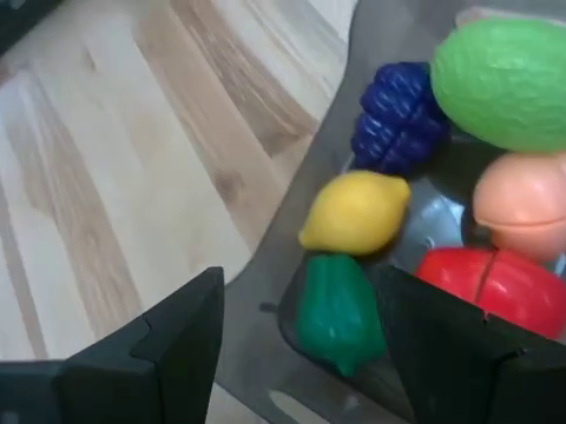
- Is the yellow lemon at 355,212 on the gripper's line, within 0.6 inches? Return a boolean.
= false
- Measure the sideways offset of the red tomato at 493,289 from the jaws. (Unit: inches) Count right as positive.
= 3.2
- Please report the distance between the fingertips and the dark-green pepper at 334,312. (Unit: inches)
= 3.0
- Distance between end-effector fingertips and the light-green fruit at 524,80? (Unit: inches)
= 4.7
- Advance the TCP 8 inches along its approach direction: would it remain short of the yellow lemon at 355,212? Return a boolean.
= false
